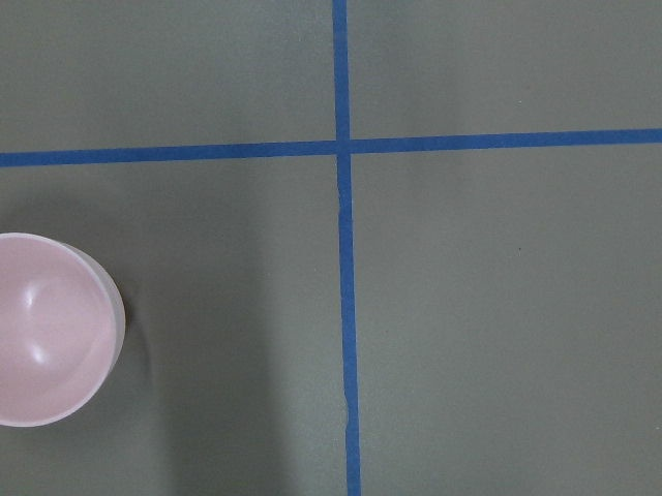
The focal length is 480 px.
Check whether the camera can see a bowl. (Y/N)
Y.
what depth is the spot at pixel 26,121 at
Somewhere near 346 mm.
